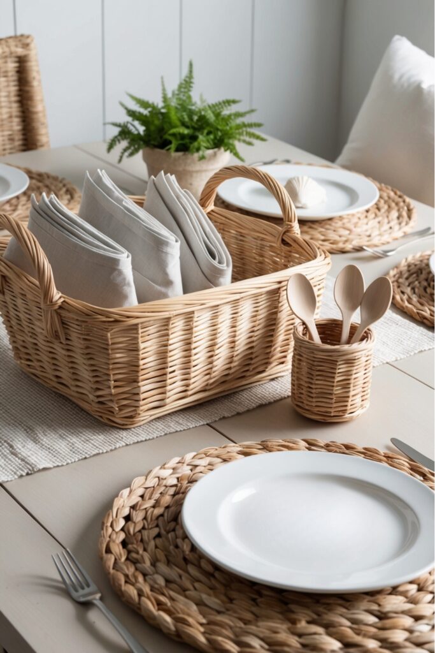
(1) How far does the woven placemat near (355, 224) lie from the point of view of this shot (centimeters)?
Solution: ~211.9 centimeters
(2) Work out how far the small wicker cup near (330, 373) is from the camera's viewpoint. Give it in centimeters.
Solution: ~156.2 centimeters
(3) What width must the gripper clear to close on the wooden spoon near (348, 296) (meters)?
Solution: ~0.036 meters
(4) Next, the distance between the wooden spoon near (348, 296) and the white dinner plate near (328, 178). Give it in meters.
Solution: ~0.704 meters
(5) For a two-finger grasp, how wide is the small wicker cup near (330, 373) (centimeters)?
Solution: ~9.8 centimeters
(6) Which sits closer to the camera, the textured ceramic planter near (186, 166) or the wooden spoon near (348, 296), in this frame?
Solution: The wooden spoon
